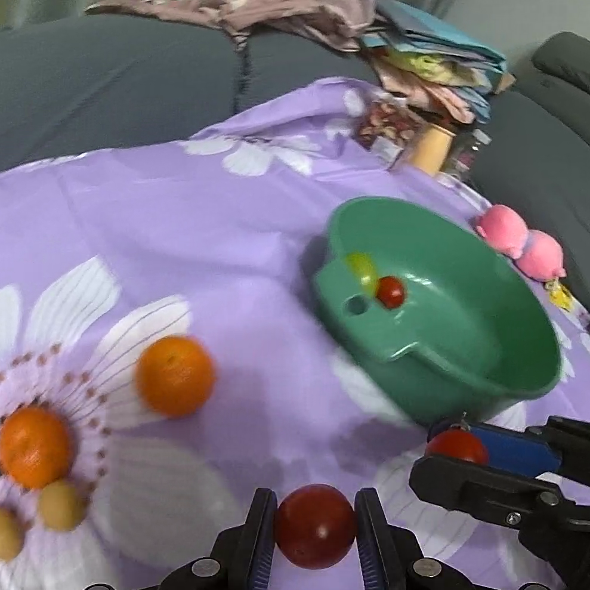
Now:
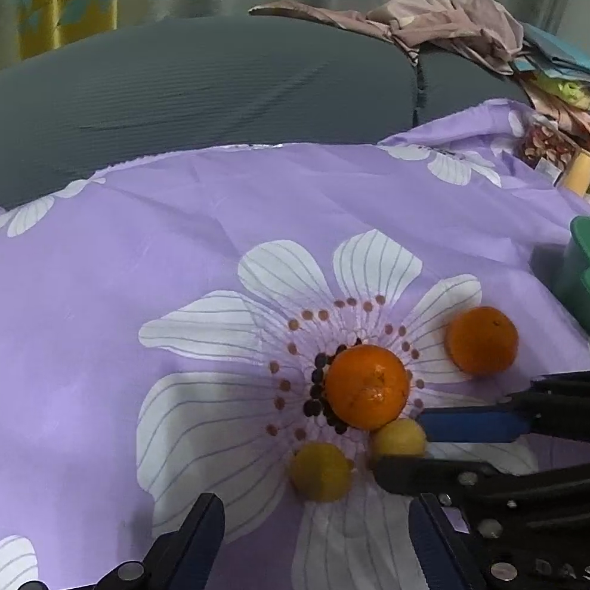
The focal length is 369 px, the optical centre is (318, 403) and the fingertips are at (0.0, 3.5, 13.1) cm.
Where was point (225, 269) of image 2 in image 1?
out of view
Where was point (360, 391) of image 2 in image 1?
[12, 459]
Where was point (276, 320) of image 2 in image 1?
out of view
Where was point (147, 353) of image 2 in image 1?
out of view
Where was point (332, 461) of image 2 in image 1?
out of view
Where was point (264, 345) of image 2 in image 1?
out of view
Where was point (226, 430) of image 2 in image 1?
out of view
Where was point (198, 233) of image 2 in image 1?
out of view
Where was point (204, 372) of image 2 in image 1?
out of view
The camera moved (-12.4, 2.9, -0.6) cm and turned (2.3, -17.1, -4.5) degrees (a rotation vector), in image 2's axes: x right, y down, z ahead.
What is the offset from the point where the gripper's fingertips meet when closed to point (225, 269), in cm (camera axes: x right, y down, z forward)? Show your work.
In image 1: out of view, so can't triangulate
Estimated depth ~ 21.7 cm
Right of the camera ~ -5.8 cm
Down from the camera ~ -8.5 cm
Offset = (right, down, depth) - fingertips = (-5.8, -8.5, 21.7) - (0.0, 3.5, 13.1) = (-5.8, -12.0, 8.6) cm
Between the fingers? no
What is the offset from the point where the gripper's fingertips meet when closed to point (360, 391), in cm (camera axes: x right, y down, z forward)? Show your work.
In image 1: (12, 459)
Lens distortion: too large to triangulate
Estimated depth ~ 17.2 cm
Right of the camera = (x - centre x) * depth / focal length = (360 - 318) * 17.2 / 369 = 2.0 cm
Down from the camera = (y - centre y) * depth / focal length = (391 - 403) * 17.2 / 369 = -0.6 cm
Offset = (right, down, depth) - fingertips = (2.0, -0.6, 17.2) - (0.0, 3.5, 13.1) = (2.0, -4.1, 4.1) cm
Between the fingers? no
